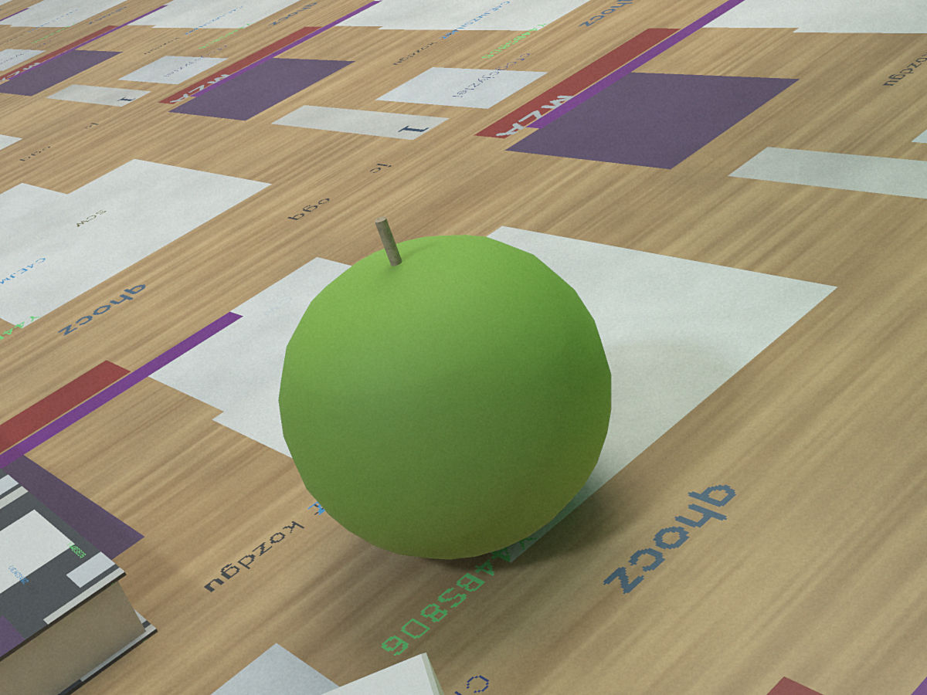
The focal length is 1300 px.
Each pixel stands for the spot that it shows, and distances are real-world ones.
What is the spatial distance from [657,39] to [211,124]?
23.7cm

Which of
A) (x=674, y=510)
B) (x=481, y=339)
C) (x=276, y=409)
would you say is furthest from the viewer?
(x=276, y=409)

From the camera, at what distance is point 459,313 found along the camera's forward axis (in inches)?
9.95

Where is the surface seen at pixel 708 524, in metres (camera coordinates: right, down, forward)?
(0.051, 0.037, 0.271)

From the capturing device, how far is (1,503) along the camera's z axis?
33.6cm

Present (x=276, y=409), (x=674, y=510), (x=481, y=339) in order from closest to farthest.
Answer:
(x=481, y=339) < (x=674, y=510) < (x=276, y=409)

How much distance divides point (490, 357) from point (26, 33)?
3.157 feet

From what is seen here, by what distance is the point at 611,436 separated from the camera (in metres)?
0.310

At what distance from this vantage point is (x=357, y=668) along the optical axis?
266 mm

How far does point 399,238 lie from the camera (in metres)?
0.457

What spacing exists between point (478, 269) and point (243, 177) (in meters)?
0.330

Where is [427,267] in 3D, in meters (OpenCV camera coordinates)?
(-0.007, -0.016, 0.263)

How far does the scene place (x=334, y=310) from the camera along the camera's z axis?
264mm

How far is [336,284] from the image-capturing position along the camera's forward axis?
0.273 metres

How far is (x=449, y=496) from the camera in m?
0.253

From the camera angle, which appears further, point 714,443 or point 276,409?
point 276,409

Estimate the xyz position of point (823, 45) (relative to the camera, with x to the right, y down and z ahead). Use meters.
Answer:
(0.136, -0.114, 0.492)

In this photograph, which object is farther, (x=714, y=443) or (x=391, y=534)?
(x=714, y=443)

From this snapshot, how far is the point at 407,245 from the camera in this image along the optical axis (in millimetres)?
277

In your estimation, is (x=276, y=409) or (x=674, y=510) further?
(x=276, y=409)

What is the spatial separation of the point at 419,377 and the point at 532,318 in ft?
0.086

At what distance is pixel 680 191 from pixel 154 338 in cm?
18.4

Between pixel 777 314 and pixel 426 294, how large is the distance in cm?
11.8
